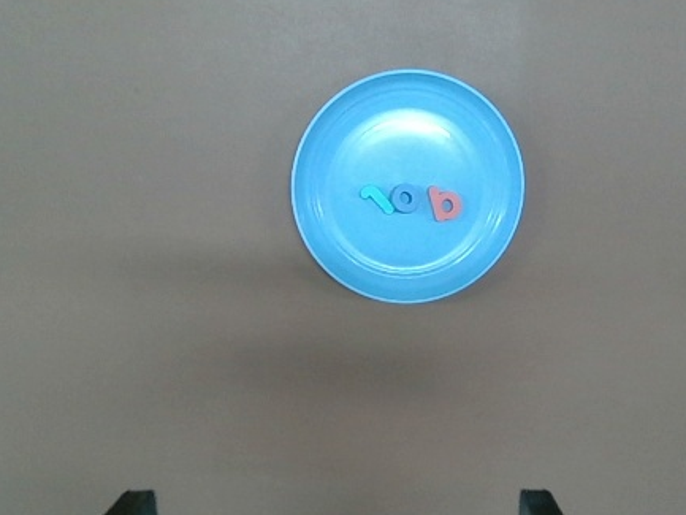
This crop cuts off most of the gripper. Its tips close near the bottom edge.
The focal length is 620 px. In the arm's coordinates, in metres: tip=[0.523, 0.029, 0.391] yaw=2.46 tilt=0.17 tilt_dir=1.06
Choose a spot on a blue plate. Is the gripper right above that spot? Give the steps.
Blue plate: at (344, 241)
Where the gripper would land: (353, 230)
Gap right in the image ≈ -0.007 m
Gap up in the image ≈ -0.010 m
Image right, in the arm's axes = (cos(yaw), sin(yaw)) = (cos(2.46), sin(2.46)) = (-0.777, 0.630)
Image up, in the arm's axes = (-sin(yaw), cos(yaw)) = (-0.630, -0.777)
Move = gap right · image right + gap up · image up = -0.007 · (-0.777, 0.630) + (-0.010) · (-0.630, -0.777) = (0.012, 0.003) m
Target = tip + move = (0.523, 0.029) + (0.012, 0.003) = (0.535, 0.032) m
Length of the move = √(0.012² + 0.003²) = 0.012 m
Lined up (within 0.02 m)? 0.012 < 0.02, so yes
